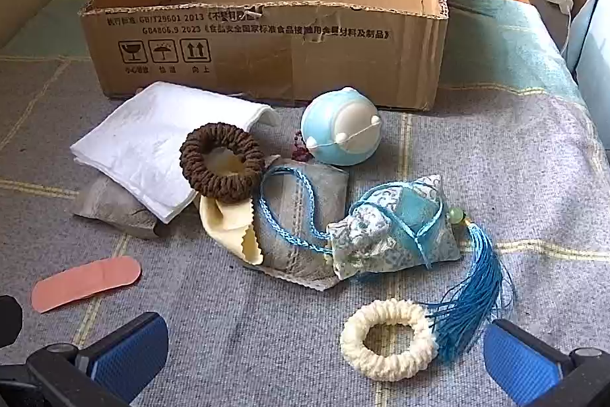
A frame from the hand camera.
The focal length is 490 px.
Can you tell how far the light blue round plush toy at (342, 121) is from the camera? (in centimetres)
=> 27.3 centimetres
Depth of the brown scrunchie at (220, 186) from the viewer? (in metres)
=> 0.248 metres
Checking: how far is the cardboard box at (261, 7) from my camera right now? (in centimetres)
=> 28.5 centimetres
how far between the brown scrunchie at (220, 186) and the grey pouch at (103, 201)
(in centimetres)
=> 7.6 centimetres
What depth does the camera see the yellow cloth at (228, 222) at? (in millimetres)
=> 250 millimetres
